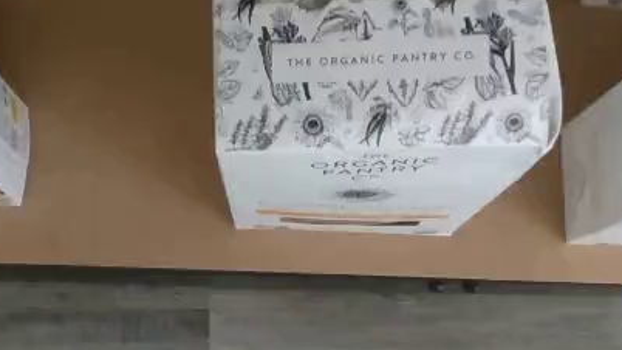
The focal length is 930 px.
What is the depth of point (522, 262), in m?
0.51
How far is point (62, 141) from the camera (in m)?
0.53
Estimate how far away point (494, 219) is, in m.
0.51
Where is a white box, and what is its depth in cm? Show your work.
Pixel: (381, 110)
Edges: (217, 109), (559, 113)
Size in pixels = √((559 - 217)² + (113 - 109)²) = 342 px
Physical size ≈ 12.2 cm
Distance from the camera = focal length × physical size / size in pixels = 930 × 12.2 / 342 = 33.2 cm
